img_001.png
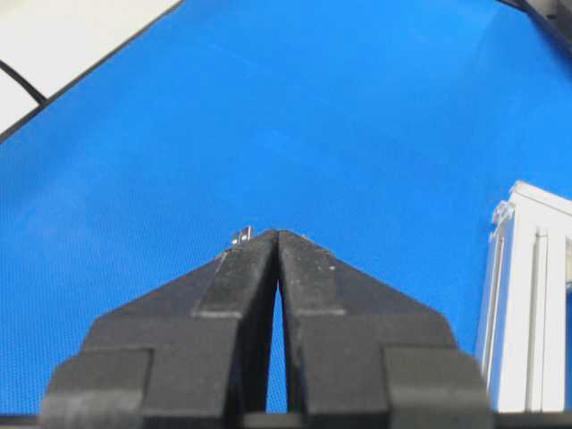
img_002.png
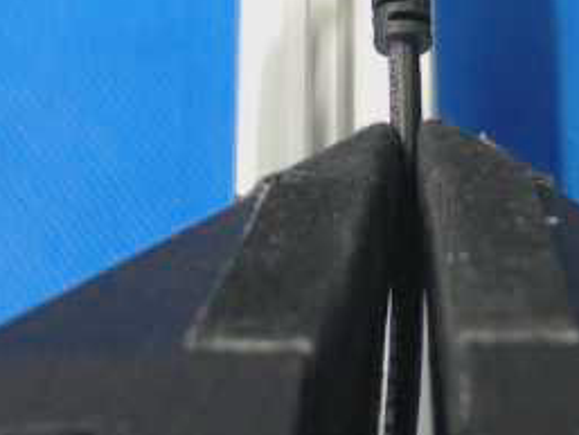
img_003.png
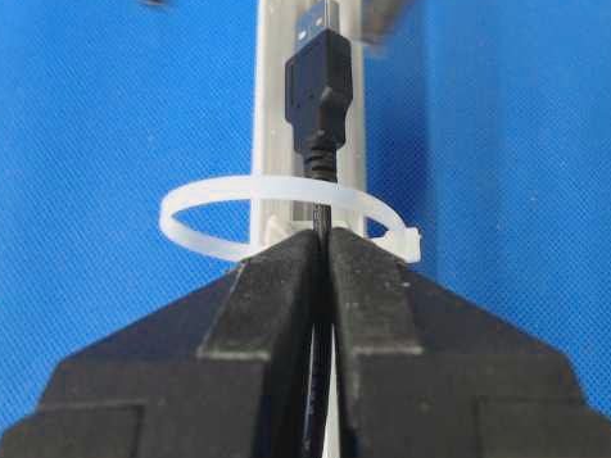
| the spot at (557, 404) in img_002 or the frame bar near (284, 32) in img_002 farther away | frame bar near (284, 32) in img_002 |
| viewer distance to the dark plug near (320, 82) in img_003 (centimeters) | 15.9 |
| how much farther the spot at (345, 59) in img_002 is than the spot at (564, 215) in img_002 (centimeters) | 9.5 |
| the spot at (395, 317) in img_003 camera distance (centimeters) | 10.8 |
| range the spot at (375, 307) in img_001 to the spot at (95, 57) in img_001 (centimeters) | 32.1 |
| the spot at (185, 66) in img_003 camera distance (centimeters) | 25.7 |
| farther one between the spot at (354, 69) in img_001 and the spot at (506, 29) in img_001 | spot at (506, 29) in img_001 |
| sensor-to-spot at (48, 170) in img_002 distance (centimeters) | 24.0 |
